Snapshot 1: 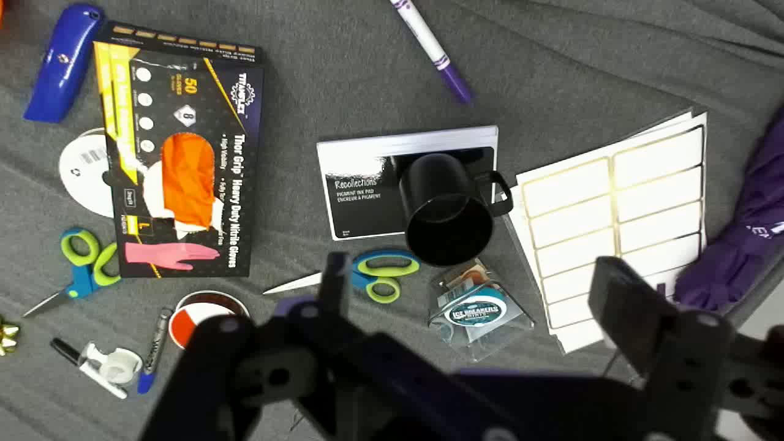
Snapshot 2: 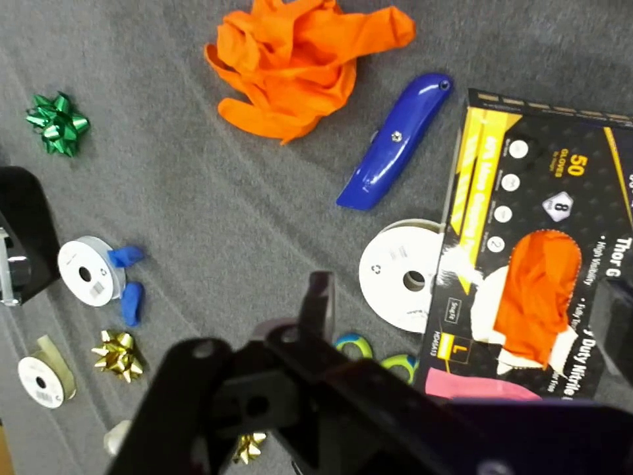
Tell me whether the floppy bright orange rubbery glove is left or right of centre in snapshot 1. left
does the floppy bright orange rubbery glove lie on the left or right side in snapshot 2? right
